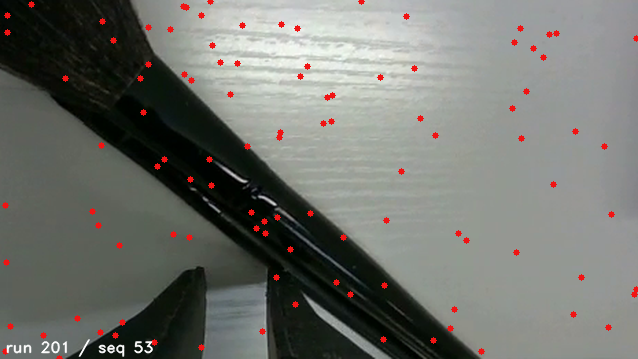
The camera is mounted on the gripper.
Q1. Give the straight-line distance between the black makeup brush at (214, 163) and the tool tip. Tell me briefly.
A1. 1.3 in from the fingertips.

